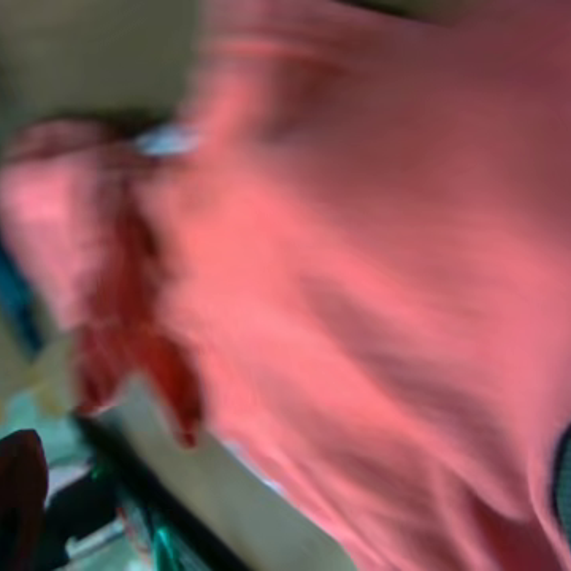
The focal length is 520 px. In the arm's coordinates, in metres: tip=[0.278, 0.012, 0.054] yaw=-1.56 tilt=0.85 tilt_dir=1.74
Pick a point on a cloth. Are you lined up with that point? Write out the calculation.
Cloth: pixel (478, 211)
Going straight down, the gripper lands at: (403, 393)
Error right in the image ≈ 0.004 m
Error up in the image ≈ 0.043 m
Image right, in the arm's axes = (cos(yaw), sin(yaw)) = (cos(-1.56), sin(-1.56)) = (0.011, -1.000)
Image up, in the arm's axes = (-sin(yaw), cos(yaw)) = (1.000, 0.011)
Move = error right × image right + error up × image up = 0.004 × (0.011, -1.000) + 0.043 × (1.000, 0.011) = (0.043, -0.004) m
Goal = tip + move = (0.278, 0.012) + (0.043, -0.004) = (0.321, 0.008) m
Distance to move = √(0.043² + (-0.004)²) = 0.043 m
Lined up (within 0.02 m)? 0.043 ≥ 0.02, so no
